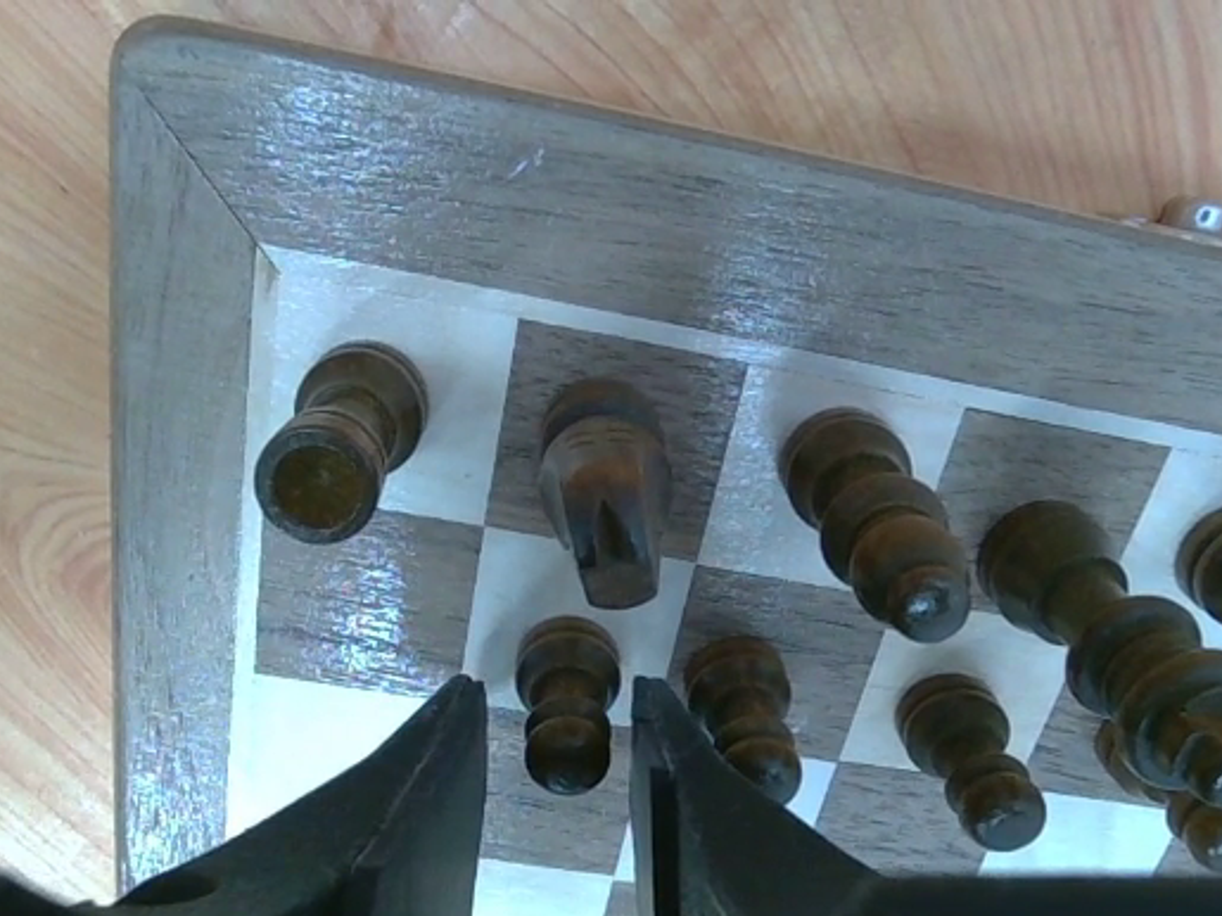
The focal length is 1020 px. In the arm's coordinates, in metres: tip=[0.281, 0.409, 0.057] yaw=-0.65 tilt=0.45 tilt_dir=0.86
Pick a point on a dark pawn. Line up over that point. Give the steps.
Dark pawn: at (568, 663)
Going straight down, the gripper lands at: (557, 697)
Error right in the picture: about 0.002 m
Error up in the picture: about 0.006 m
Picture right, in the arm's axes = (cos(yaw), sin(yaw)) = (cos(-0.65), sin(-0.65)) = (0.796, -0.605)
Picture up, in the arm's axes = (-sin(yaw), cos(yaw)) = (0.605, 0.796)
Move = error right * picture right + error up * picture up = 0.002 * (0.796, -0.605) + 0.006 * (0.605, 0.796) = (0.005, 0.004) m
New position = tip + move = (0.281, 0.409) + (0.005, 0.004) = (0.286, 0.413) m
Length of the move = sqrt(0.005^2 + 0.004^2) = 0.006 m
Already lined up (within 0.02 m)? 0.006 < 0.02, so yes
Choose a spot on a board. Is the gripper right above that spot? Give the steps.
Board: at (1114, 369)
Going straight down, the gripper lands at: (557, 697)
Error right in the picture: about 0.074 m
Error up in the picture: about 0.048 m
Picture right, in the arm's axes = (cos(yaw), sin(yaw)) = (cos(-0.65), sin(-0.65)) = (0.796, -0.605)
Picture up, in the arm's axes = (-sin(yaw), cos(yaw)) = (0.605, 0.796)
Move = error right * picture right + error up * picture up = 0.074 * (0.796, -0.605) + 0.048 * (0.605, 0.796) = (0.088, -0.007) m
New position = tip + move = (0.281, 0.409) + (0.088, -0.007) = (0.369, 0.402) m
Length of the move = sqrt(0.088^2 + (-0.007)^2) = 0.088 m
Lined up (within 0.02 m)? 0.088 >= 0.02, so no
